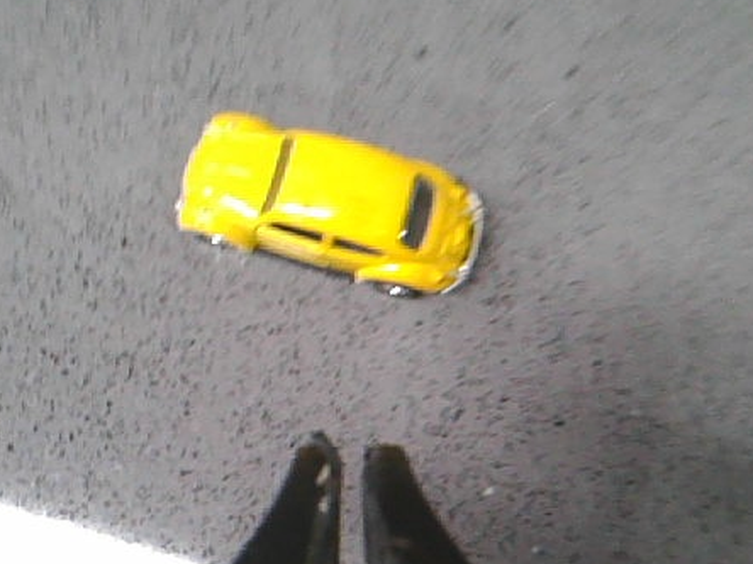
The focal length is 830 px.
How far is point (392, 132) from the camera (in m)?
0.320
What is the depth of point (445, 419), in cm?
29.4
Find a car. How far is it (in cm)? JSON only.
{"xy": [358, 209], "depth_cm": 27.4}
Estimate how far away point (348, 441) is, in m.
0.293
